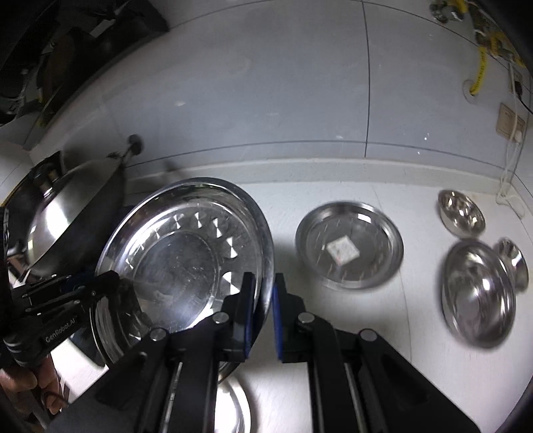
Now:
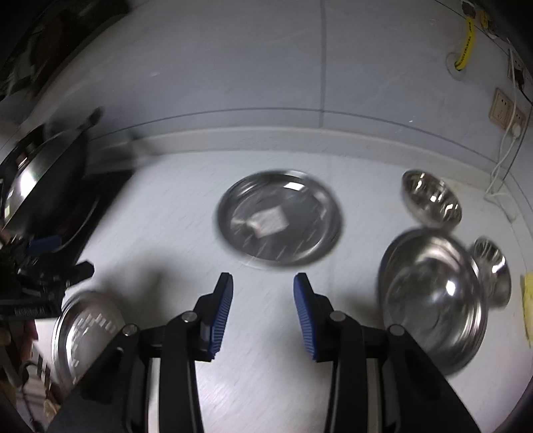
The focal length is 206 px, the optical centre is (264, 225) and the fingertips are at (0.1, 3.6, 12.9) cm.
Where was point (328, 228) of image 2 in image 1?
[392, 251]
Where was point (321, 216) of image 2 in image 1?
[384, 240]
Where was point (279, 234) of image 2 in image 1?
[355, 260]
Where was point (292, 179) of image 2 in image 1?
[356, 209]
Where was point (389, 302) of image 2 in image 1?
[448, 305]
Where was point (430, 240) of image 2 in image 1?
[468, 250]
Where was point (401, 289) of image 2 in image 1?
[453, 292]
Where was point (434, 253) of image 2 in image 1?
[471, 260]
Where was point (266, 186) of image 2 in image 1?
[332, 218]
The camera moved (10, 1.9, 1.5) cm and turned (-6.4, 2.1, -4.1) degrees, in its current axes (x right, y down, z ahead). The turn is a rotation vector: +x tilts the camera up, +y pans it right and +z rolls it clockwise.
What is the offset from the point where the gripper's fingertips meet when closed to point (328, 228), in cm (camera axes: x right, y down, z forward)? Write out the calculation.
In image 1: (392, 251)
Lens distortion: too large to triangulate
Depth ≈ 26.4 cm
Right of the camera ≈ 8.5 cm
Down from the camera ≈ 0.3 cm
Offset = (right, down, depth) - fingertips = (8.5, 0.3, 26.4) - (0.1, 3.6, 12.9) = (8.4, -3.3, 13.5) cm
Would the fingertips close on that exact spot? no
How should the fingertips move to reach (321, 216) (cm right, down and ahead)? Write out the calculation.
In image 1: (384, 240)
Lens distortion: too large to triangulate
Depth ≈ 27.9 cm
Right of the camera ≈ 8.0 cm
Down from the camera ≈ -1.3 cm
Offset = (right, down, depth) - fingertips = (8.0, -1.3, 27.9) - (0.1, 3.6, 12.9) = (7.9, -4.9, 15.0) cm
Would the fingertips close on that exact spot? no
